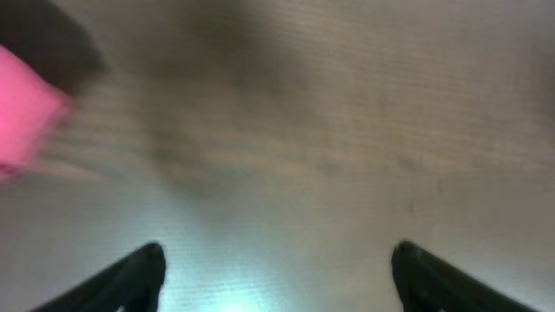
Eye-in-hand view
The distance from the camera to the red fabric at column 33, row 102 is 13 cm.
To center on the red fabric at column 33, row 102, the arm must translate left.
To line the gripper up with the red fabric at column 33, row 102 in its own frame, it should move 11 cm to the left and 4 cm up.
